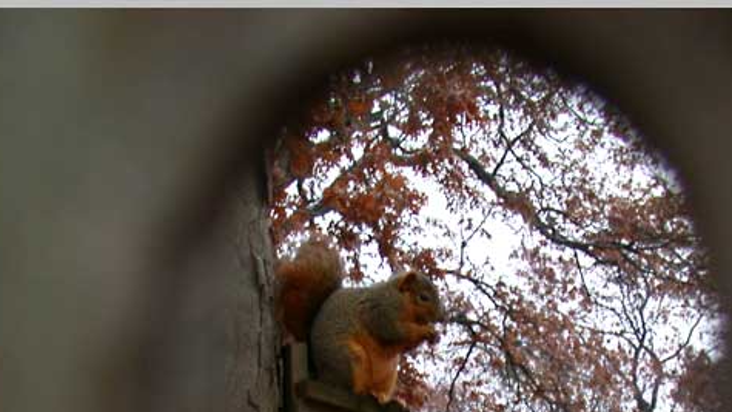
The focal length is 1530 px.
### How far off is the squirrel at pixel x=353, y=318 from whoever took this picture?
2.35 meters

